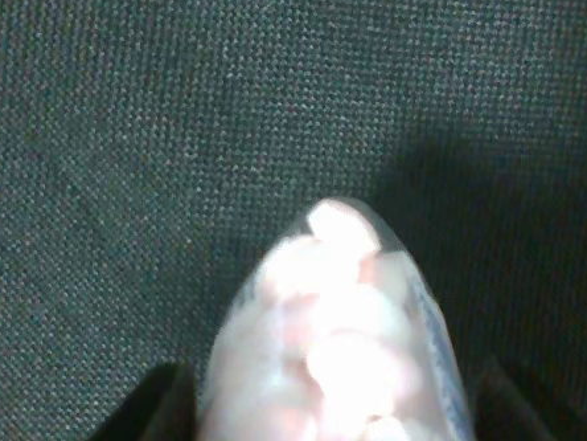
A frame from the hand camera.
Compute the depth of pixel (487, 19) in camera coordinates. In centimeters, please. 17.5 cm
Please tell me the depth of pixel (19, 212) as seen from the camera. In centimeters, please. 17.1 cm
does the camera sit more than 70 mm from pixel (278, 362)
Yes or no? Yes
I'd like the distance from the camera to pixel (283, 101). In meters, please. 0.173 m
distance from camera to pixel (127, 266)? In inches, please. 6.8 in
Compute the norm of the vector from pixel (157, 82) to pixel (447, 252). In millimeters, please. 73 mm
